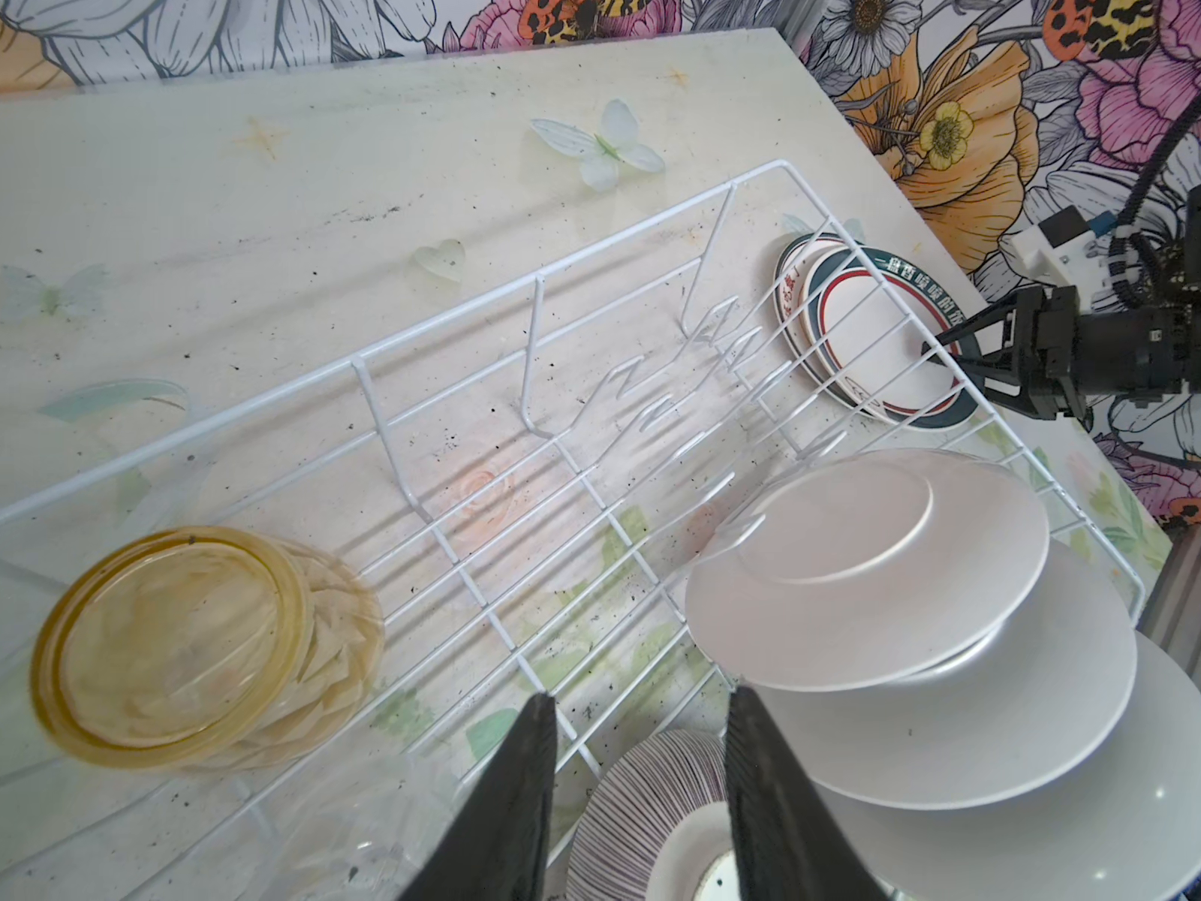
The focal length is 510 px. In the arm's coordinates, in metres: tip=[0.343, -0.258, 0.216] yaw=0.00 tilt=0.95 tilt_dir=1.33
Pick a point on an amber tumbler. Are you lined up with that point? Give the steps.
Amber tumbler: pixel (200, 648)
Spot straight below the gripper: (518, 708)
Offset right in the image: about -0.105 m
Offset up in the image: about 0.018 m
Image right, in the arm's axes = (cos(yaw), sin(yaw)) = (cos(0.00), sin(0.00)) = (1.000, 0.000)
Image up, in the arm's axes = (-sin(yaw), cos(yaw)) = (0.000, 1.000)
Move = offset right * image right + offset up * image up = -0.105 * (1.000, 0.000) + 0.018 * (0.000, 1.000) = (-0.105, 0.018) m
Goal = tip + move = (0.343, -0.258) + (-0.105, 0.018) = (0.238, -0.240) m
Length of the move = sqrt((-0.105)^2 + 0.018^2) = 0.107 m
Lined up (within 0.02 m)? 0.107 >= 0.02, so no
